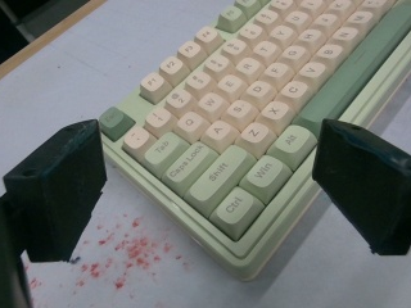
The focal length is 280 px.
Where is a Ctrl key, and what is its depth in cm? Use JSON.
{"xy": [235, 211], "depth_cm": 13.2}
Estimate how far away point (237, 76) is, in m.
0.185
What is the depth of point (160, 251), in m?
0.162
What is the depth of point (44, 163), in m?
0.073
